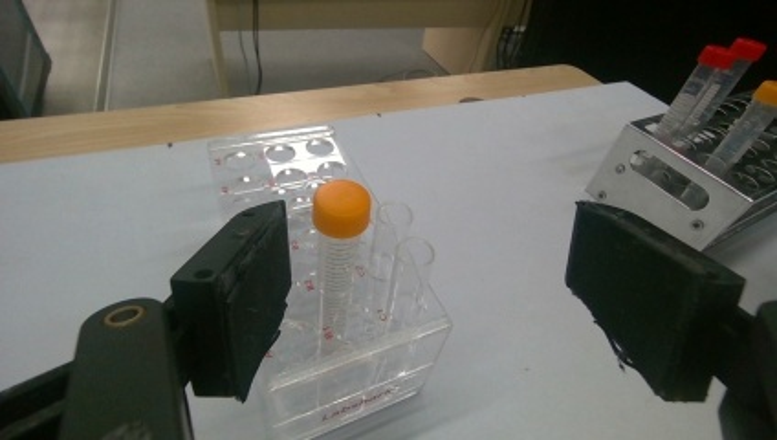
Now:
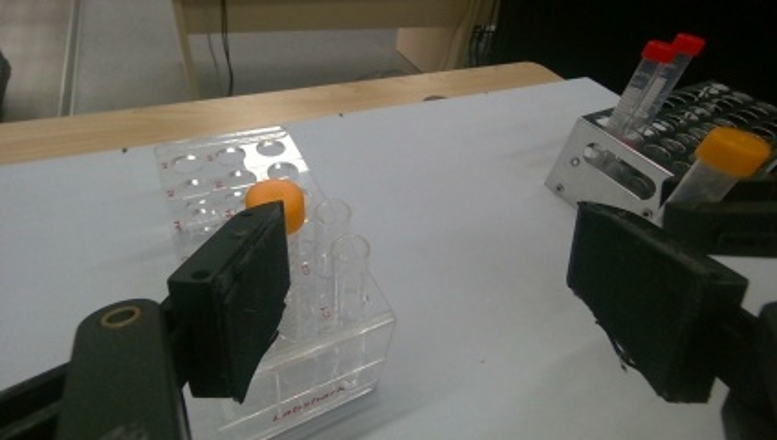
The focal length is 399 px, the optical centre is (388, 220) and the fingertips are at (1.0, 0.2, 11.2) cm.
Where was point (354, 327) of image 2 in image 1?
[410, 331]
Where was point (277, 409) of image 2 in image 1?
[327, 410]
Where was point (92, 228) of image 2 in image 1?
[141, 221]
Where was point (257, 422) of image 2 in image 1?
[307, 421]
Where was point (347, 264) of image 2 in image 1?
[405, 267]
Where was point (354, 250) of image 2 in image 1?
[415, 253]
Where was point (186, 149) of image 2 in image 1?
[238, 146]
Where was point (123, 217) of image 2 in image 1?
[170, 211]
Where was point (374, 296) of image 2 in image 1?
[429, 300]
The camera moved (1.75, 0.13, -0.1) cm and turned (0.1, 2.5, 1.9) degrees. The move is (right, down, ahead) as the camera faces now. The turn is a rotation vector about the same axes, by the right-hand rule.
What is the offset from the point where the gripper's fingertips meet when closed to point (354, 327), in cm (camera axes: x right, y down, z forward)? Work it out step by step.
In image 1: (410, 331)
Lens distortion: small
Without the rotation = (410, 331) rotated by (-0.1, -2.5, -1.9) degrees = (396, 331)
Disparity in x = 396 - 354 = 42 px
Pixels from centre = 396 - 388 = 8 px
Depth = (focal length * move right - pixels from centre * move ahead) / disparity = (399 * 1.75 - 8 * (-0.1)) / 42 = (698.25 - (-0.8)) / 42 = 699.05 / 42 = 16.6 cm
Right of the camera = (x - centre x) * depth / focal length = (354 - 388) * 16.6 / 399 = -1.4 cm
Down from the camera = (y - centre y) * depth / focal length = (327 - 220) * 16.6 / 399 = 4.5 cm
Offset = (right, down, depth) - fingertips = (-1.4, 4.5, 16.6) - (1.0, 0.2, 11.2) = (-2.4, 4.3, 5.4) cm
Between the fingers? no
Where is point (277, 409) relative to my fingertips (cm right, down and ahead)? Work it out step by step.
In image 1: (327, 410)
Lens distortion: small
Without the rotation = (327, 410) rotated by (-0.1, -2.5, -1.9) degrees = (315, 414)
Disparity in x = 315 - 277 = 38 px
Pixels from centre = 315 - 388 = -73 px
Depth = (focal length * move right - pixels from centre * move ahead) / disparity = (399 * 1.75 - (-73) * (-0.1)) / 38 = (698.25 - 7.3) / 38 = 690.95 / 38 = 18.2 cm
Right of the camera = (x - centre x) * depth / focal length = (277 - 388) * 18.2 / 399 = -5.1 cm
Down from the camera = (y - centre y) * depth / focal length = (409 - 220) * 18.2 / 399 = 8.6 cm
Offset = (right, down, depth) - fingertips = (-5.1, 8.6, 18.2) - (1.0, 0.2, 11.2) = (-6.1, 8.4, 7.0) cm
Between the fingers? no
